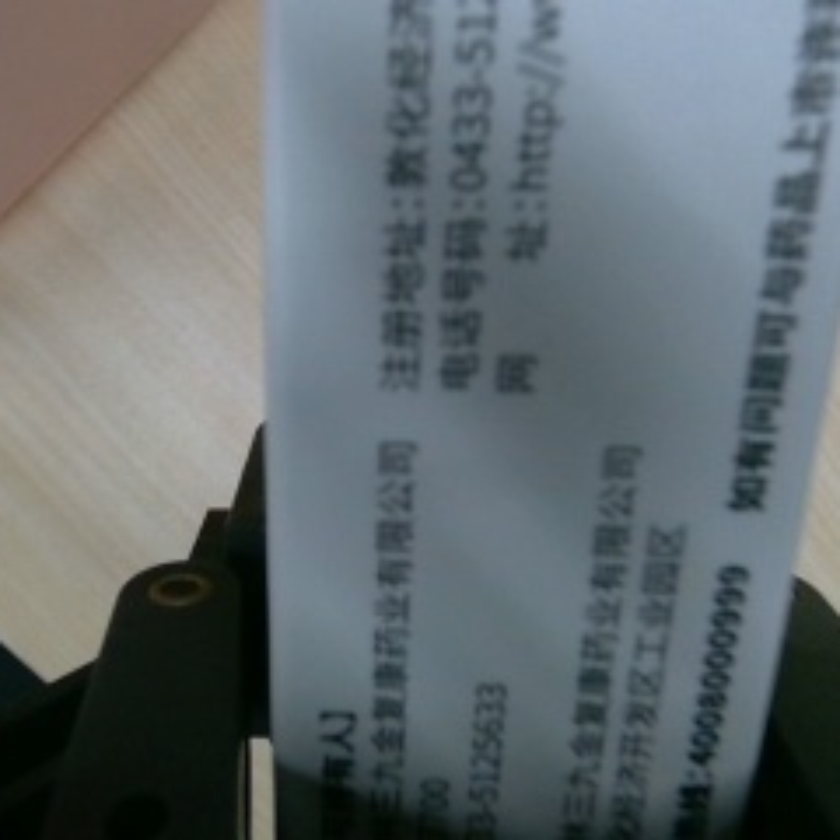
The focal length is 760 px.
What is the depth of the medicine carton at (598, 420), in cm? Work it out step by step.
Real size ≈ 3.9 cm
Edge pixels: (267, 420), (820, 420)
Size in the image = 820 − 267 = 553 px
Distance = focal length × real size / size in the image = 760 × 3.9 / 553 = 5.4 cm
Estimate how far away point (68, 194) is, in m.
0.198
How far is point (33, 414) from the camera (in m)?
0.213
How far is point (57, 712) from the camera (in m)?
0.074
